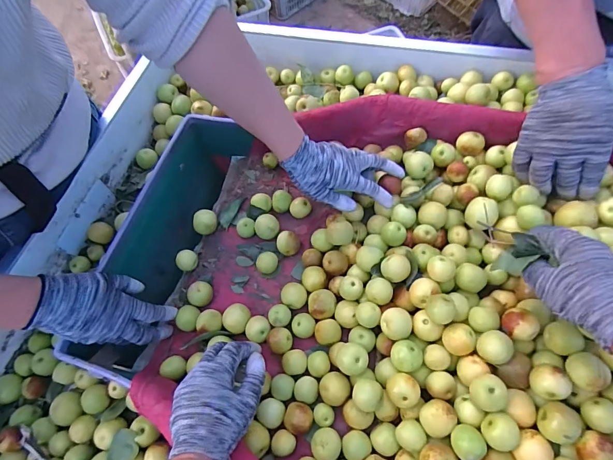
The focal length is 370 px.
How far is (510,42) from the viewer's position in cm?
62.4

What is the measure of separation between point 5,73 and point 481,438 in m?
0.545

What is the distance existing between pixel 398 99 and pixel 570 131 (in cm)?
22.1

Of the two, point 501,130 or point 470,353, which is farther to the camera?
point 501,130

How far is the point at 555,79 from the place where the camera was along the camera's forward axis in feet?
1.492

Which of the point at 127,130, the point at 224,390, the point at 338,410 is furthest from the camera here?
the point at 127,130

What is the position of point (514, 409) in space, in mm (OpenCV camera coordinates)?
(211, 183, 381)

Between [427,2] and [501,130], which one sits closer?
[501,130]

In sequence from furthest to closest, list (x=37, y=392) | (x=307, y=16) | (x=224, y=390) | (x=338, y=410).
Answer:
(x=307, y=16) → (x=37, y=392) → (x=338, y=410) → (x=224, y=390)

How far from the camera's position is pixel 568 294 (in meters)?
0.324

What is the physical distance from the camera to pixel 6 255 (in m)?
0.486

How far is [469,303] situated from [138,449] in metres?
0.436

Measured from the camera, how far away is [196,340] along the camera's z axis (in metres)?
0.493

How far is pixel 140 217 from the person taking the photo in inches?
21.49

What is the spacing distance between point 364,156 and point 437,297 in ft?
0.701

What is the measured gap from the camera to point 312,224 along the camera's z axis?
572mm

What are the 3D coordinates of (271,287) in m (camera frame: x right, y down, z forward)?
(-0.050, 0.083, 0.539)

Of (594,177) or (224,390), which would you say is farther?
(594,177)

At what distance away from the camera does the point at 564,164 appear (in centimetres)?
44.9

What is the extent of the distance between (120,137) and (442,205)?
517 mm

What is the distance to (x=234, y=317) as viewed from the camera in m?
0.499

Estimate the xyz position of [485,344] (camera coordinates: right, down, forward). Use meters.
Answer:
(0.194, 0.124, 0.405)

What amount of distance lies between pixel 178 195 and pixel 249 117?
224 mm
